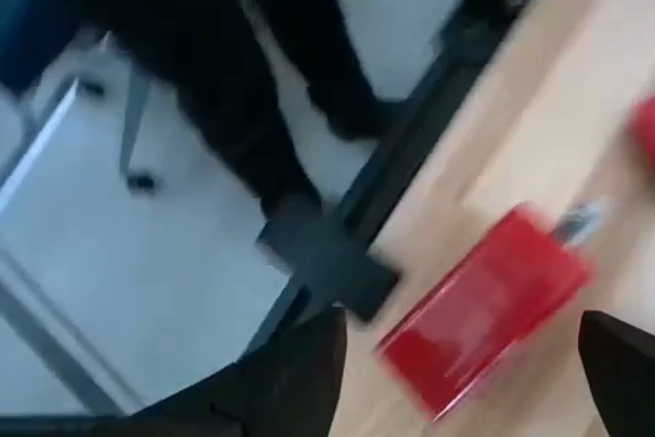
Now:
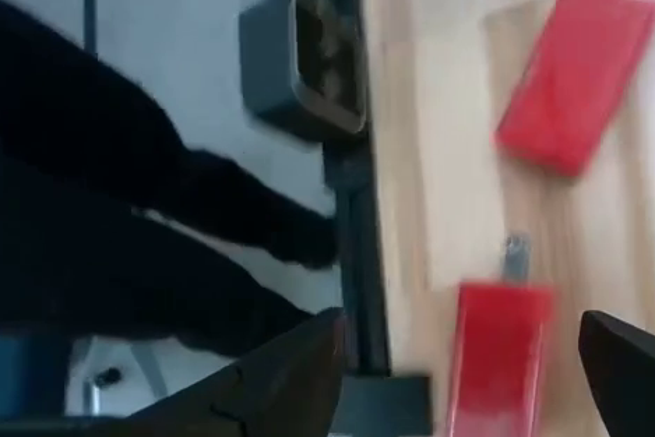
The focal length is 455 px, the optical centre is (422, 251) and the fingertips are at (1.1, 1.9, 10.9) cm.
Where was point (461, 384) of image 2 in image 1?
[436, 301]
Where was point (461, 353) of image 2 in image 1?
[456, 278]
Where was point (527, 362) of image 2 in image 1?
[522, 317]
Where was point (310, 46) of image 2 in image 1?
out of view
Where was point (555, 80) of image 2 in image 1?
out of view
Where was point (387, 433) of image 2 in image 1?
[328, 295]
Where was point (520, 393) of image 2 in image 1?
[497, 340]
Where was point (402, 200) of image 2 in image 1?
[500, 103]
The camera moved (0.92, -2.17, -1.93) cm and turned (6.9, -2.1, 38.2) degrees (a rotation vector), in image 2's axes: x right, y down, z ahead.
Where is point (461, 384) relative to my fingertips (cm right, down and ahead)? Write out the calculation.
Same point in image 1: (436, 301)
Lens distortion: small
Corrected for the turn = (436, 301) rotated by (-6.9, 2.1, -38.2) degrees = (498, 328)
Disparity in y = 328 − 384 = -56 px
Pixels from centre = 328 − 251 = 77 px
Depth = (focal length × move down − pixels from centre × move ahead) ÷ disparity = (455 × (-2.17) − 77 × (-1.93)) ÷ (-56) = (-987.35 − (-148.61)) ÷ (-56) = -838.74 ÷ (-56) = 15.0 cm
Right of the camera = (x − centre x) × depth ÷ focal length = (461 − 422) × 15.0 ÷ 455 = 1.3 cm
Down from the camera = (y − centre y) × depth ÷ focal length = (384 − 251) × 15.0 ÷ 455 = 4.4 cm
From the fingertips = (right, down, depth) − fingertips = (1.3, 4.4, 15.0) − (1.1, 1.9, 10.9) = (0.2, 2.5, 4.1) cm
Between the fingers? no
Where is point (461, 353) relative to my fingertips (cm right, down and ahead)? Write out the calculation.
Same point in image 1: (456, 278)
Lens distortion: small
Corrected for the turn = (456, 278) rotated by (-6.9, 2.1, -38.2) degrees = (499, 297)
Disparity in y = 297 − 353 = -56 px
Pixels from centre = 297 − 251 = 46 px
Depth = (focal length × move down − pixels from centre × move ahead) ÷ disparity = (455 × (-2.17) − 46 × (-1.93)) ÷ (-56) = (-987.35 − (-88.78)) ÷ (-56) = -898.57 ÷ (-56) = 16.0 cm
Right of the camera = (x − centre x) × depth ÷ focal length = (461 − 422) × 16.0 ÷ 455 = 1.4 cm
Down from the camera = (y − centre y) × depth ÷ focal length = (353 − 251) × 16.0 ÷ 455 = 3.6 cm
From the fingertips = (right, down, depth) − fingertips = (1.4, 3.6, 16.0) − (1.1, 1.9, 10.9) = (0.3, 1.7, 5.1) cm
Between the fingers? no
